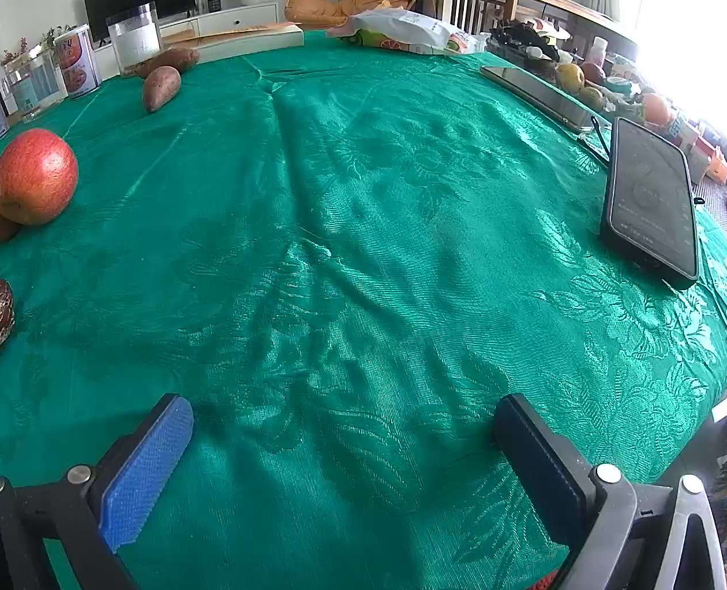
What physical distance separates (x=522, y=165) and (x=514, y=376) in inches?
6.19

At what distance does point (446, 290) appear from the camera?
143mm

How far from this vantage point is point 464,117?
25.4 centimetres

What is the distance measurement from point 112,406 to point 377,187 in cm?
16.3

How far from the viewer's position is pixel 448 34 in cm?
37.3

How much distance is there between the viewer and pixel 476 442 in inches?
4.12

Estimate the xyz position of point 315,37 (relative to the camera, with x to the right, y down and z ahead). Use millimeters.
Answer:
(-69, -411, 453)

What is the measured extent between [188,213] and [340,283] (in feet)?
0.311

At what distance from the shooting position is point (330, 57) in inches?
14.22

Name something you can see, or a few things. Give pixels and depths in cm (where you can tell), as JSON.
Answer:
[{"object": "bag", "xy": [406, 32], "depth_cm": 36.5}, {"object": "sweet potato", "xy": [159, 87], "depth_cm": 25.8}, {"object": "tablet", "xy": [544, 95], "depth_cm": 30.8}, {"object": "black phone", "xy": [649, 199]}, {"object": "apple", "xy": [35, 177]}]

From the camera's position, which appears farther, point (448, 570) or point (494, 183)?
point (494, 183)

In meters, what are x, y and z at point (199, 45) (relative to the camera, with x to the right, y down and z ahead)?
(-0.221, -0.347, 0.362)

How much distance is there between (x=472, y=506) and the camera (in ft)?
0.301

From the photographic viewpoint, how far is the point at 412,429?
4.23 inches

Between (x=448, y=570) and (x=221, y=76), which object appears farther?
(x=221, y=76)

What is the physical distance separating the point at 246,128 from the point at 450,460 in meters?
0.243

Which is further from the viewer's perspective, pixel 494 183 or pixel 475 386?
pixel 494 183

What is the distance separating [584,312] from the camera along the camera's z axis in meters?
0.139
